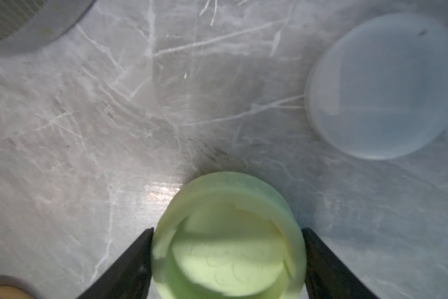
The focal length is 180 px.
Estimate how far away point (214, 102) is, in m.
0.098
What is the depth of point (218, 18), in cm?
9.0
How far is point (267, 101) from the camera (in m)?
0.094
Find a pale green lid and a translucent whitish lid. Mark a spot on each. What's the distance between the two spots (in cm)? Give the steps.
Pale green lid: pixel (228, 246), depth ≈ 8.6 cm
Translucent whitish lid: pixel (386, 85), depth ≈ 8.2 cm
Difference in the image plane ≈ 10.4 cm
Depth difference = 8.6 - 8.2 = 0.4 cm
Distance = √(difference in the image plane² + depth difference²) = √(10.4² + 0.4²) = 10.4 cm
